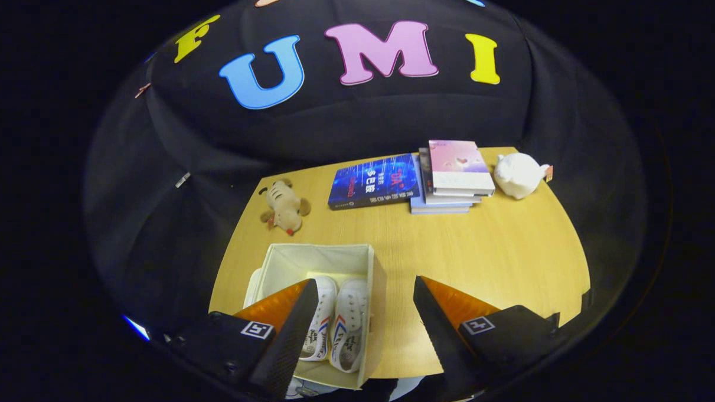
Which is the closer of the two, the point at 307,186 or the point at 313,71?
the point at 313,71

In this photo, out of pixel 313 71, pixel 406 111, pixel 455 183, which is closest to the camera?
pixel 455 183

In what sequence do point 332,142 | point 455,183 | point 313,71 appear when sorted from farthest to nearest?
point 332,142
point 313,71
point 455,183

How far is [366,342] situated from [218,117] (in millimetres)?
960

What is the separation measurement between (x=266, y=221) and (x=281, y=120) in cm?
44.2

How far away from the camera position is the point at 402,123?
0.683 m

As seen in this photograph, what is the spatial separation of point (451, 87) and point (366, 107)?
1.144 feet

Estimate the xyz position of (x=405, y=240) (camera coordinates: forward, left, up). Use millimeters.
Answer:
(453, -118, -111)

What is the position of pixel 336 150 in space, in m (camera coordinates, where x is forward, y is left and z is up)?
(0.774, 0.087, 0.241)

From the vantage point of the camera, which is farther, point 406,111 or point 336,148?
point 336,148

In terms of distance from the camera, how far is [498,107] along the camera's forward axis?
596mm

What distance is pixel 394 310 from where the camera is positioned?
333 mm

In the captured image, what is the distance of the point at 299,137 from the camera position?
2.368 ft

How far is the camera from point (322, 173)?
76.9cm

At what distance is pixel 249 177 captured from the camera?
89.5 cm

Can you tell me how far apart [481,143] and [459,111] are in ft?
0.766

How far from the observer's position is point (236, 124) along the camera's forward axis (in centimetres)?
64.4

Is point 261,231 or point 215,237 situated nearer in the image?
point 261,231

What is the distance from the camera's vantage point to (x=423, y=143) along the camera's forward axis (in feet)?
2.476

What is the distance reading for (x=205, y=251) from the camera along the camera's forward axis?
0.732 metres

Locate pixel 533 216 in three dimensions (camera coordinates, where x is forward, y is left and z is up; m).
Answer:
(0.384, -0.506, -0.046)

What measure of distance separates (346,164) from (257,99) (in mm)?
478

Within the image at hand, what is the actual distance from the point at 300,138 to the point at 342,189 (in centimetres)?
34.5
